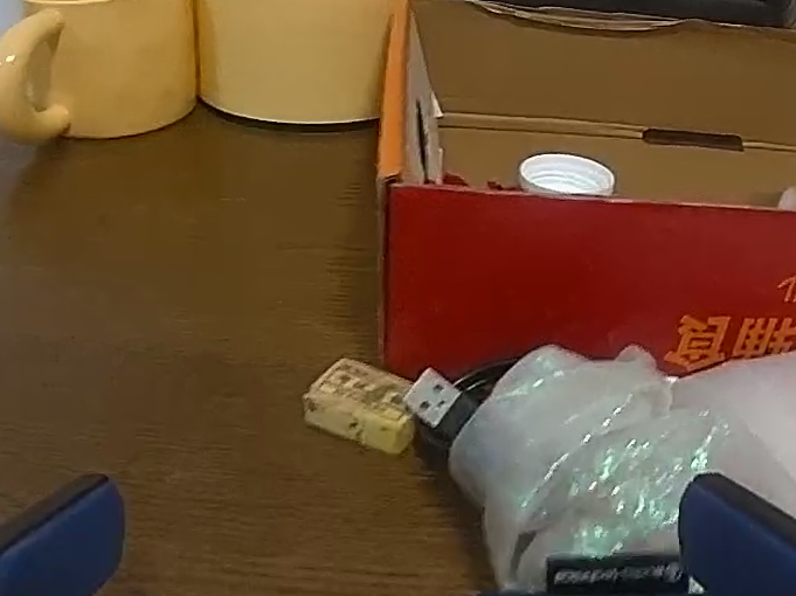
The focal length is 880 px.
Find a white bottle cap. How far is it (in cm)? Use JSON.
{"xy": [573, 168], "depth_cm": 37.8}
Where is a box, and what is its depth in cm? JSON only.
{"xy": [690, 269], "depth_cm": 24.2}
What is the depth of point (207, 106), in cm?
48.1
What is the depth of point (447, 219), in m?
0.233
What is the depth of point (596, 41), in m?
0.434
